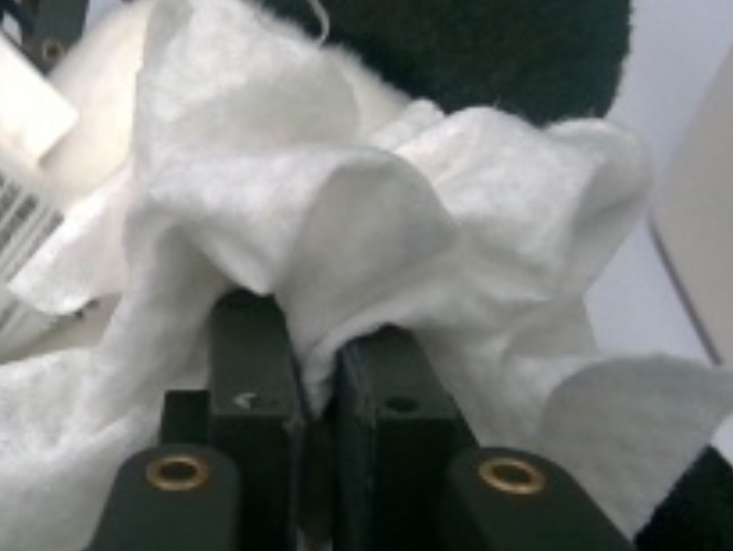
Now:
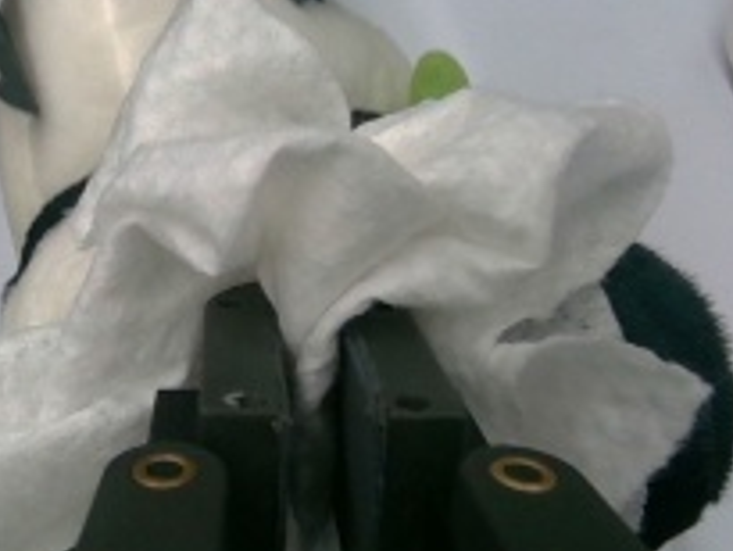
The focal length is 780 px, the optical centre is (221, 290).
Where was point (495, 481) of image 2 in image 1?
on the gripper
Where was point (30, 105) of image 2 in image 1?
moved
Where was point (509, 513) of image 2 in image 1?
on the gripper
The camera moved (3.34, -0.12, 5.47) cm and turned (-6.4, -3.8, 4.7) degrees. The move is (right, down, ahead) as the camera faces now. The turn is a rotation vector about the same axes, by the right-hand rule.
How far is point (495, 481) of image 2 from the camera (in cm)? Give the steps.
Match in image 1: it moves with the camera, so can't triangulate
Depth ≈ 6.6 cm
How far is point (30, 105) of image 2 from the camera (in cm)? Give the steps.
Match in image 1: it moved, so can't triangulate
Depth ≈ 18.8 cm
